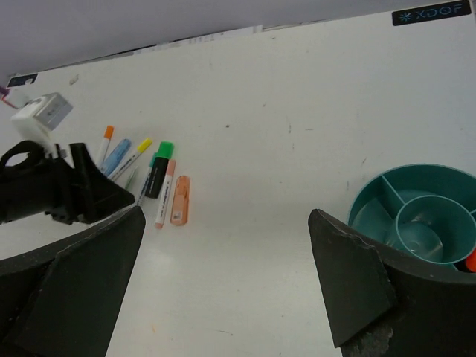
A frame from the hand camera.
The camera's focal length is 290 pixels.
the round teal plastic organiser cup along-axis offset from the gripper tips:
3 inches
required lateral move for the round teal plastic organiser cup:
right
